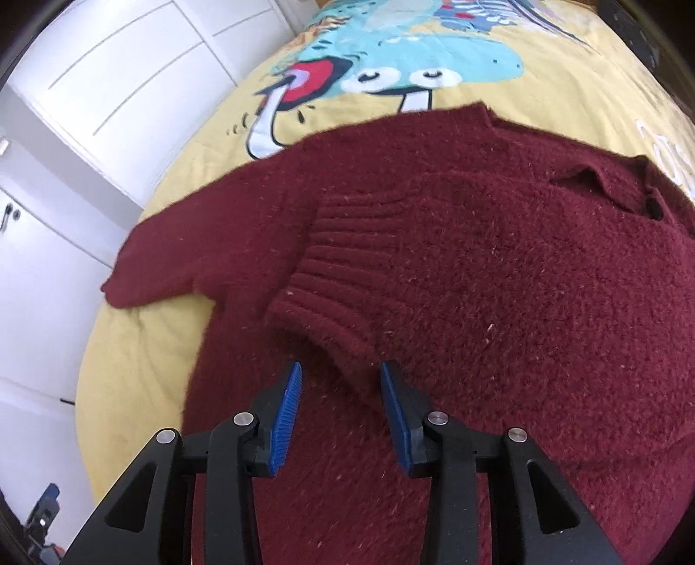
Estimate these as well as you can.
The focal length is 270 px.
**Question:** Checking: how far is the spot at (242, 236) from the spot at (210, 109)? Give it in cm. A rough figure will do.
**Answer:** 106 cm

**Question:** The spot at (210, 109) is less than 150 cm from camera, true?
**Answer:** yep

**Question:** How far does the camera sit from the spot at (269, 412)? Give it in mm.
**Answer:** 80 mm

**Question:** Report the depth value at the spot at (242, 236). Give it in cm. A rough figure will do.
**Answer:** 20 cm

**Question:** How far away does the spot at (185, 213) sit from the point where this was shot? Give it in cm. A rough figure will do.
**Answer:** 27 cm

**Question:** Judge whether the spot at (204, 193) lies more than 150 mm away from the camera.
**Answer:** yep

